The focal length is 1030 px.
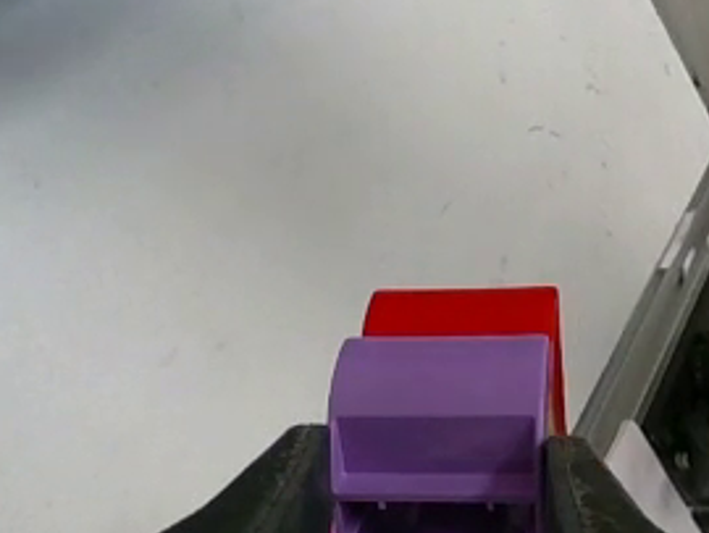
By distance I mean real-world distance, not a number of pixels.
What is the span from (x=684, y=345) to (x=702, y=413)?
0.164 ft

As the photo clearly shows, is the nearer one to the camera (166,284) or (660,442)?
(166,284)

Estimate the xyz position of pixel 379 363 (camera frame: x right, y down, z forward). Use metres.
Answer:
(0.004, 0.014, 0.153)

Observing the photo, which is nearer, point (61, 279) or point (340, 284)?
point (61, 279)

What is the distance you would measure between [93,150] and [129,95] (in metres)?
0.032

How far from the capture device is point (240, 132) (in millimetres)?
483

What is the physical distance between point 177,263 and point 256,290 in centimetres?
4.1

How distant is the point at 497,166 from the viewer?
61.5 centimetres

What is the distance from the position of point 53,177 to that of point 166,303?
65 millimetres

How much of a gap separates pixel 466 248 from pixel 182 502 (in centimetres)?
23.2

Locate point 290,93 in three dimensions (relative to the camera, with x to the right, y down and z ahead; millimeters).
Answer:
(-30, -83, 511)

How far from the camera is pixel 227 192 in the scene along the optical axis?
18.48 inches

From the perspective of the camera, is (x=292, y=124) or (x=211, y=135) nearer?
(x=211, y=135)

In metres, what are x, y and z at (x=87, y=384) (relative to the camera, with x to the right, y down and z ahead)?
(-0.099, 0.045, 0.400)

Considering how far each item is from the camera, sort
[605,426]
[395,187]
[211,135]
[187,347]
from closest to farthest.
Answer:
[187,347] → [211,135] → [395,187] → [605,426]

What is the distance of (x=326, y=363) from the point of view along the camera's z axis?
48.4 cm

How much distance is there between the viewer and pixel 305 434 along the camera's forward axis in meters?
0.142

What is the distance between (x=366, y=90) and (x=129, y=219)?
0.169m

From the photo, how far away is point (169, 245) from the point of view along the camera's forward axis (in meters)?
0.441

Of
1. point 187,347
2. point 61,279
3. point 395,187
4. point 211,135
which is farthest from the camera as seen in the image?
point 395,187

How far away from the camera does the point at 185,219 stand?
1.480ft

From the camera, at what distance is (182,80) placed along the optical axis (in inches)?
18.46

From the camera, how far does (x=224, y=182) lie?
470mm
